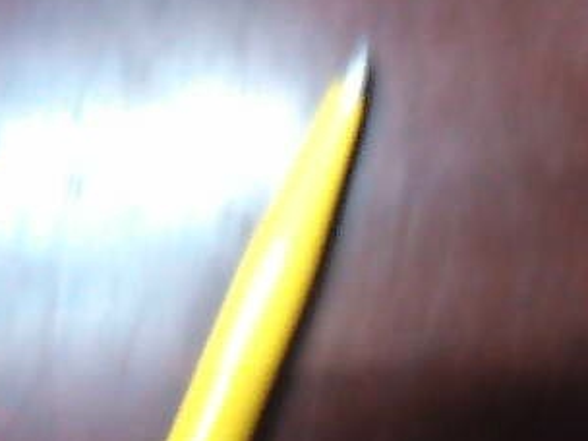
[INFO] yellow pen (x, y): (227, 391)
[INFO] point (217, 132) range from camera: 113 millimeters
